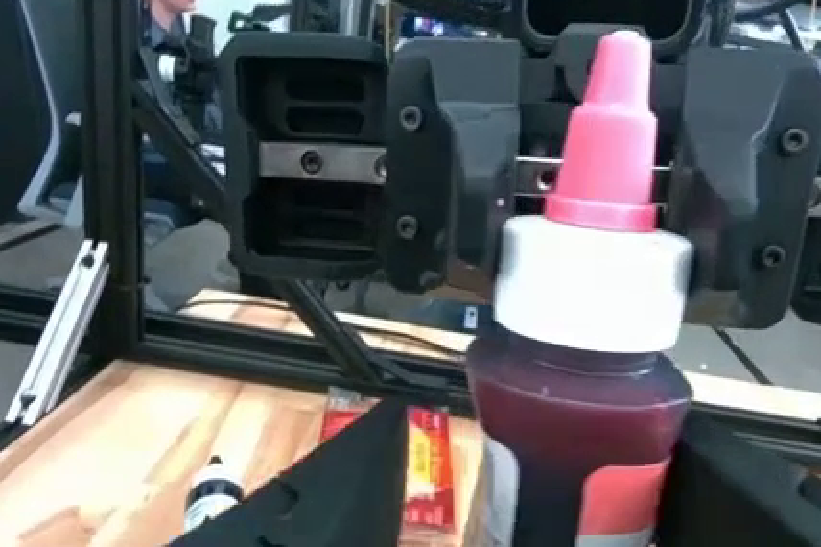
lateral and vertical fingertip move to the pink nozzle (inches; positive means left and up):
[0, 2]
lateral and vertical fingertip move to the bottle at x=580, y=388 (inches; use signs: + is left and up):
[0, 1]
